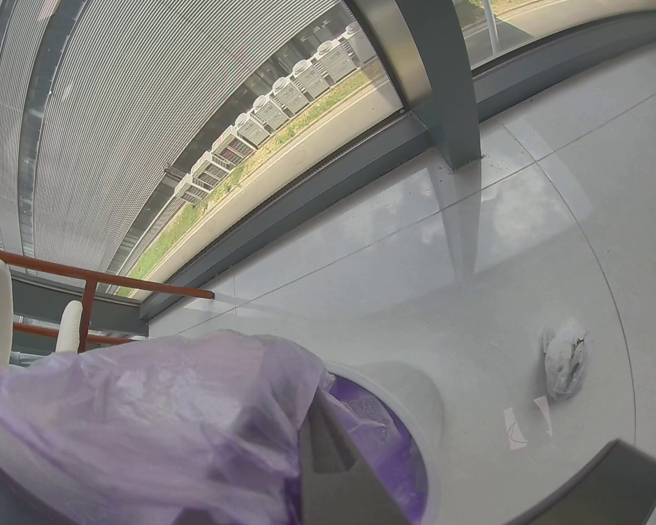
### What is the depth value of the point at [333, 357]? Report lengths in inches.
17.9

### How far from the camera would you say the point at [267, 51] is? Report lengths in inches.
11.5

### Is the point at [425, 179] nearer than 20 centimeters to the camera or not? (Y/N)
N

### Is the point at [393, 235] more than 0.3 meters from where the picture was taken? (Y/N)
Y

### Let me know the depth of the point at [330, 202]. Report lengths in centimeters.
54.6

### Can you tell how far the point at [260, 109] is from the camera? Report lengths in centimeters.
38.7

